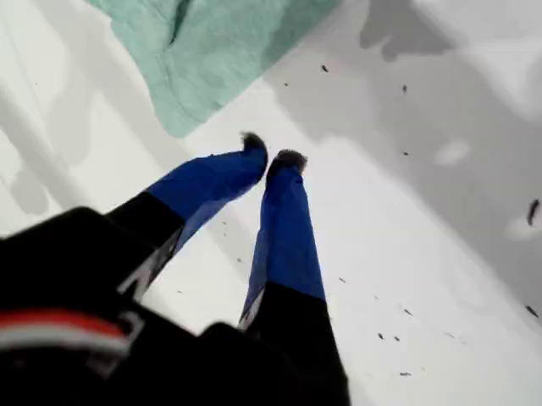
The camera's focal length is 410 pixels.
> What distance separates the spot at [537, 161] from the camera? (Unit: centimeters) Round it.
approximately 15 cm
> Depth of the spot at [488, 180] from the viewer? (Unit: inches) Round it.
approximately 7 in
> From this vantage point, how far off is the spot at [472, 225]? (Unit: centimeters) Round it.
approximately 18 cm
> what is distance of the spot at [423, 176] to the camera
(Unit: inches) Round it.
approximately 7 in
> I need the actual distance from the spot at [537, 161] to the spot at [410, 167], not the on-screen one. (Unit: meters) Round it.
approximately 0.05 m
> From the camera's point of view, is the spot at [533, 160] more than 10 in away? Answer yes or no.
no
